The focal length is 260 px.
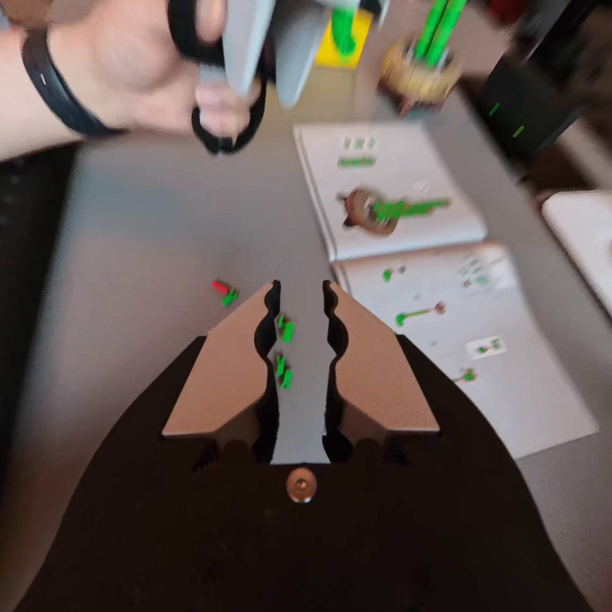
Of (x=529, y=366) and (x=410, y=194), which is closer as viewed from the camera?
(x=529, y=366)

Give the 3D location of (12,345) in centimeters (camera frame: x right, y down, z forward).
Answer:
(-20.2, 2.7, 17.7)

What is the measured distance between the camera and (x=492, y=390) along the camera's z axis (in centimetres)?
21.4

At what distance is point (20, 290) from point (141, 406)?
0.209 m

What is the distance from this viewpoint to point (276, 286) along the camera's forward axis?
0.126m

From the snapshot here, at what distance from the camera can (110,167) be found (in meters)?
0.263

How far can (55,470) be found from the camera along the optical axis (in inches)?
6.46

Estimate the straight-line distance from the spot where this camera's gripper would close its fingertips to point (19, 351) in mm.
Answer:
206

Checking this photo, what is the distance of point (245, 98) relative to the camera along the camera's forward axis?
170 millimetres

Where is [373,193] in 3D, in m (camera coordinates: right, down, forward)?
(0.075, -0.126, 0.287)

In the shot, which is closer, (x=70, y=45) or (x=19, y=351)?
(x=70, y=45)

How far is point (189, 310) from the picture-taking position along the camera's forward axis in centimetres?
21.4

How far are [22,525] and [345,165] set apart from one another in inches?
15.53

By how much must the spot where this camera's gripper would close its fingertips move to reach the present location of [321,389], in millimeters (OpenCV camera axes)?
(14, 79, 47)

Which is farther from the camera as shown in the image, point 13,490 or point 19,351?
point 19,351

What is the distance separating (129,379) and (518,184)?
46.6 cm

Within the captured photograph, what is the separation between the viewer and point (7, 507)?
155 millimetres

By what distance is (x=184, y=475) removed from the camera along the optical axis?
5.5cm

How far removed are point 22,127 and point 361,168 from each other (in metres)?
0.296

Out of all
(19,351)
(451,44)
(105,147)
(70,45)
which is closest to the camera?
(70,45)

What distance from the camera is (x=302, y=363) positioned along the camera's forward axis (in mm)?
207

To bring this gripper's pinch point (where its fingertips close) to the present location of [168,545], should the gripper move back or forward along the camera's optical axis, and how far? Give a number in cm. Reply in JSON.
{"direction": "back", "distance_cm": 11.1}

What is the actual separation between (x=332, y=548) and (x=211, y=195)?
288 mm

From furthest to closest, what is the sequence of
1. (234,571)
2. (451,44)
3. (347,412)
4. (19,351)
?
(451,44) > (19,351) > (347,412) > (234,571)

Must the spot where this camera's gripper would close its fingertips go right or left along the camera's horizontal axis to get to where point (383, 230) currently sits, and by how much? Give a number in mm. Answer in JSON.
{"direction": "right", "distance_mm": 81}

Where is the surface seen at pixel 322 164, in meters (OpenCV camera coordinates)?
(0.019, -0.164, 0.298)

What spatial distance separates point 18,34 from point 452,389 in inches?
12.38
